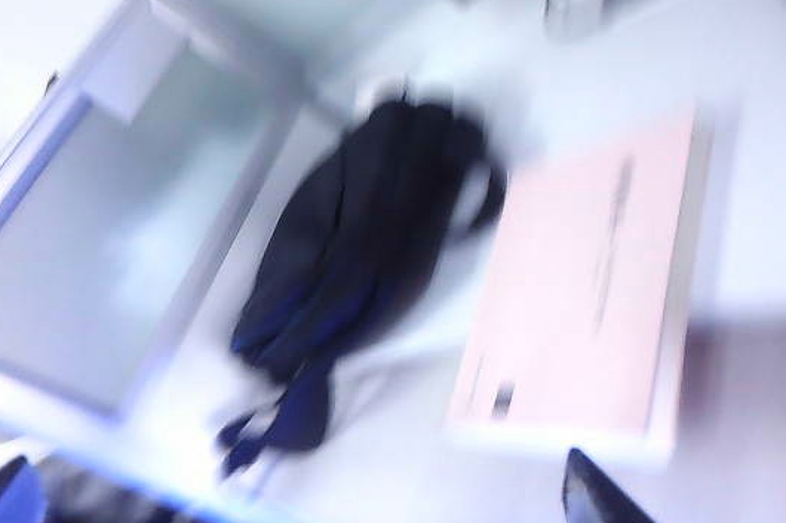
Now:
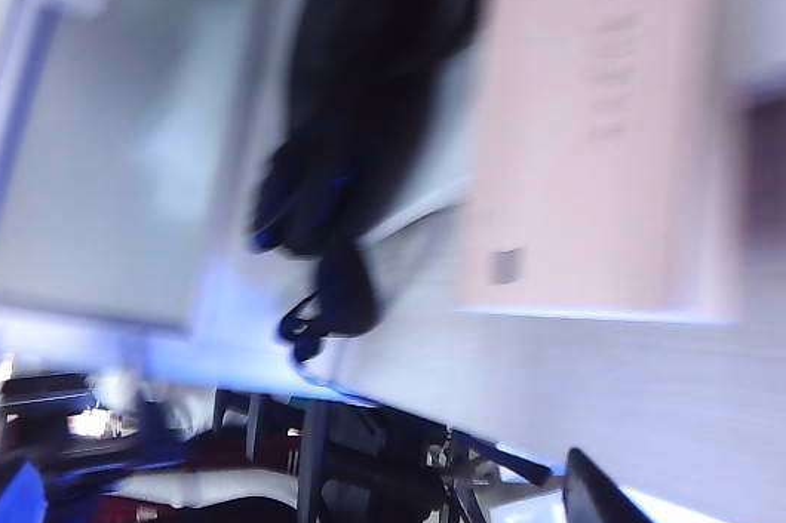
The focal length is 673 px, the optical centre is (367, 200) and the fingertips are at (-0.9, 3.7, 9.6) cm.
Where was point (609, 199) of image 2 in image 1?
[591, 364]
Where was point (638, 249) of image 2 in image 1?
[615, 397]
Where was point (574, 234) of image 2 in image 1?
[560, 381]
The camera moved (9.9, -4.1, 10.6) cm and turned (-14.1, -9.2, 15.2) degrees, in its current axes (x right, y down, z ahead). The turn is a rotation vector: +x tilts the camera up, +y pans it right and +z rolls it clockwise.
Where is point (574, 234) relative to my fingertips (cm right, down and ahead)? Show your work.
Match in image 1: (560, 381)
Lens distortion: small
Corrected for the turn = (560, 381) rotated by (14.1, 9.2, -15.2) degrees = (697, 146)
Shift in x = 697 - 574 = 123 px
Pixels from centre = 697 - 367 = 330 px
Depth = (focal length · move right - pixels from centre · move ahead) / shift = (673 · 9.9 - 330 · 10.6) / 123 = (6662.7 - 3498) / 123 = 3164.7 / 123 = 25.7 cm
Right of the camera = (x - centre x) · depth / focal length = (574 - 367) · 25.7 / 673 = 7.9 cm
Down from the camera = (y - centre y) · depth / focal length = (234 - 200) · 25.7 / 673 = 1.3 cm
Offset = (right, down, depth) - fingertips = (7.9, 1.3, 25.7) - (-0.9, 3.7, 9.6) = (8.8, -2.4, 16.1) cm
Between the fingers? no
